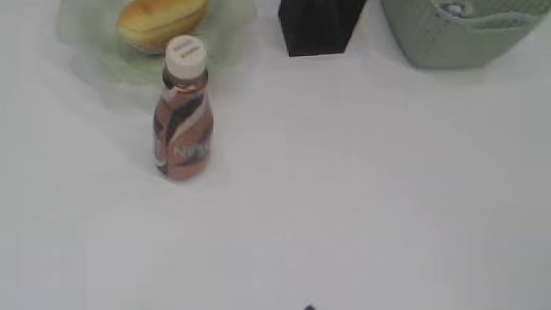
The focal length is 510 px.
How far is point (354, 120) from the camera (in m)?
0.588
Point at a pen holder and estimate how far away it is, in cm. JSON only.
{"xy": [317, 20], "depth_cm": 57.1}
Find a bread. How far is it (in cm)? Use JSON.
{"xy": [163, 12], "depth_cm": 53.6}
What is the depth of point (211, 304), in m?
0.482
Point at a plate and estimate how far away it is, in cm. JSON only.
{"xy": [94, 41], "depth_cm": 58.1}
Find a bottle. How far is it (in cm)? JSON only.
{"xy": [182, 123], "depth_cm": 45.0}
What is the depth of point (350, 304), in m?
0.493
